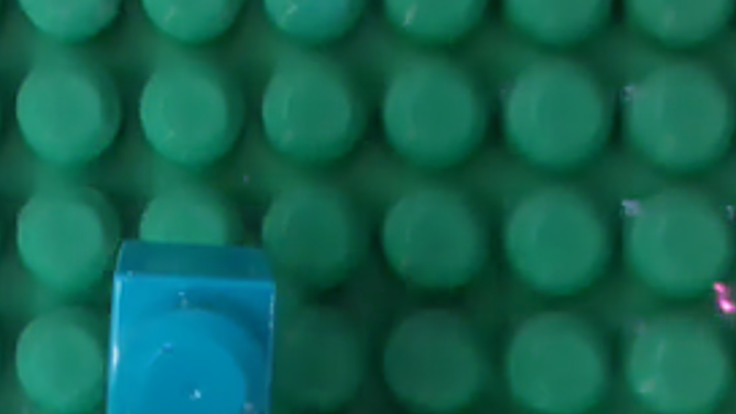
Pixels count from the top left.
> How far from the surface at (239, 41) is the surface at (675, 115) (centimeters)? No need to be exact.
10
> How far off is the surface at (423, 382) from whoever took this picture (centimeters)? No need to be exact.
29
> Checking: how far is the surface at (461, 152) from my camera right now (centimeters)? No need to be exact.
29
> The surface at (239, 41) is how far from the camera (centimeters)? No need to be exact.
29
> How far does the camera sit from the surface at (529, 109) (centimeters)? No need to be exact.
29
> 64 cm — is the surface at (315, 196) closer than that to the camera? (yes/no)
Yes
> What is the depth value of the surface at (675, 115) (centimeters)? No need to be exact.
30
